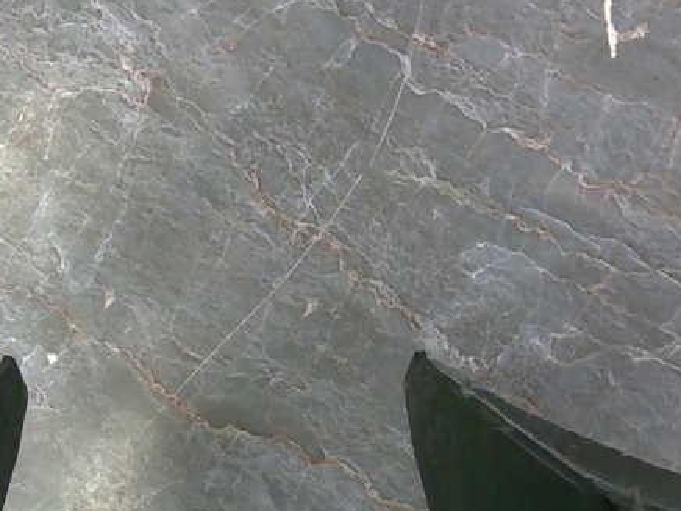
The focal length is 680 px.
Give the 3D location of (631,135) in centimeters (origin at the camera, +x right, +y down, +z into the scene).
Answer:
(8.0, -3.3, 20.8)

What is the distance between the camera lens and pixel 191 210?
7.46 inches

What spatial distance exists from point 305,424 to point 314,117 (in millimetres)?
88

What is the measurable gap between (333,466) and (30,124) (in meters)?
0.132

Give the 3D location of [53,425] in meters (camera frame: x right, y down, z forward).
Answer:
(-0.083, 0.049, 0.183)

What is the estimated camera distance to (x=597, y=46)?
0.207m

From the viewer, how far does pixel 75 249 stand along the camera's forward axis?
0.184 m

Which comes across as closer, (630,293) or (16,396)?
(16,396)

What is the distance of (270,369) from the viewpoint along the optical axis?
0.632 feet

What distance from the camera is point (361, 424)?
19.7 cm

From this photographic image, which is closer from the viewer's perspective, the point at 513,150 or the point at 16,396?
the point at 16,396

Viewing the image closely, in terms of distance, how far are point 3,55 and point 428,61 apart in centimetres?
12.0

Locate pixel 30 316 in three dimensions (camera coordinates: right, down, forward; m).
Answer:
(-0.089, 0.017, 0.182)

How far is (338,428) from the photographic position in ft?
0.642

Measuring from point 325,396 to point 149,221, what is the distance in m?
0.071

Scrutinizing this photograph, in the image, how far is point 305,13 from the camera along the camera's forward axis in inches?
7.67

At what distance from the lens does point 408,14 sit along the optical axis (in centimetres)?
19.9

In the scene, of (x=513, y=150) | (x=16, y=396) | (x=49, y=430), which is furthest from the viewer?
(x=513, y=150)

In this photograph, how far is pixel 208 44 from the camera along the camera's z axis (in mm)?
191

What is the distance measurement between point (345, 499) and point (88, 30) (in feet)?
0.504

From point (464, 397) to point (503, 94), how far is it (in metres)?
0.111

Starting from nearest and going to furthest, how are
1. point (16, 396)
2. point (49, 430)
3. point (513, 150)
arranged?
1. point (16, 396)
2. point (49, 430)
3. point (513, 150)
